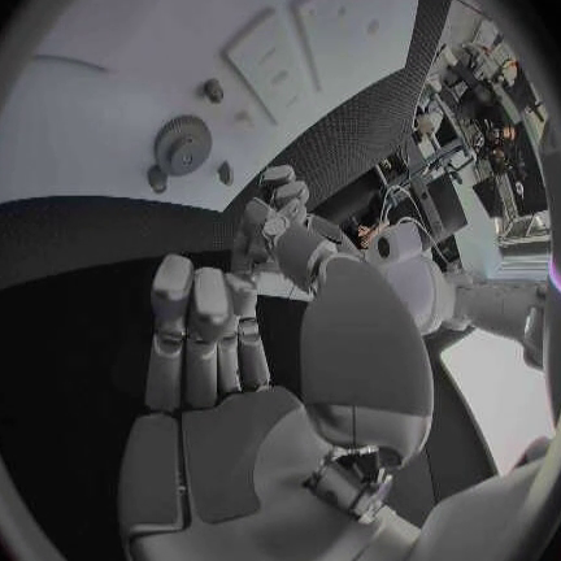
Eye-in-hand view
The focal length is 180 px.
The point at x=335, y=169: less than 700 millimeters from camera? yes
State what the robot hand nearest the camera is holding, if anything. The nearest robot hand isn't holding anything.
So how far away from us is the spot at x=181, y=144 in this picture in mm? approx. 131 millimeters
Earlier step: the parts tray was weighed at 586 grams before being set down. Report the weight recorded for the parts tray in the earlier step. The parts tray weighed 586 grams.
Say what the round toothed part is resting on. The round toothed part is resting on a pale, flat surface.
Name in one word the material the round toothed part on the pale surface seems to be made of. Plastic
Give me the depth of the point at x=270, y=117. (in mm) approx. 180 millimeters
